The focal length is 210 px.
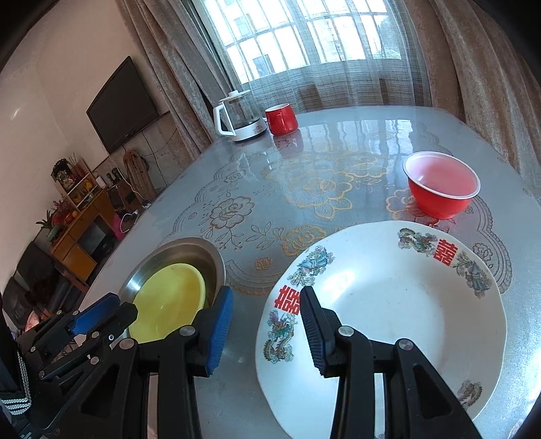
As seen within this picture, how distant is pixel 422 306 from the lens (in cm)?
13.2

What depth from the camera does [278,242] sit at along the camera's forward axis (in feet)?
0.90

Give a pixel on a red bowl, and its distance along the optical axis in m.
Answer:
(441, 186), 0.223 m

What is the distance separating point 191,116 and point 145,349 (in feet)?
4.40

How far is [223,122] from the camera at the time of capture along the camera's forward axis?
60.3cm

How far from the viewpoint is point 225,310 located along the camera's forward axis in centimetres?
10.0

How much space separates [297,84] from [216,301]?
1.14 m

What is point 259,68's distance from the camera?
881mm

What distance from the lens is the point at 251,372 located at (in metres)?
0.16

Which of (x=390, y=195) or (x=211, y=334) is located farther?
(x=390, y=195)

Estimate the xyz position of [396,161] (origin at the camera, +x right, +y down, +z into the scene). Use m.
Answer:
(0.243, -0.138, 0.315)

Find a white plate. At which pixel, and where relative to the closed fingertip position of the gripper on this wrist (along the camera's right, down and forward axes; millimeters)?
[389, 304], offset (103, 22, 18)

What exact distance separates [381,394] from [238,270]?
213mm

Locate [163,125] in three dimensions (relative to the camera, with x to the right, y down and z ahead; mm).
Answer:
(-796, -855, 1299)

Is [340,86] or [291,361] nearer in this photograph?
[291,361]

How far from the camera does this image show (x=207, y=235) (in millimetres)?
339

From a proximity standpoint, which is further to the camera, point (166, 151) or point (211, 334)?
point (166, 151)

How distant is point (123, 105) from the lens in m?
1.14

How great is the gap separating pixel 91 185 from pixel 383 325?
333.5 centimetres
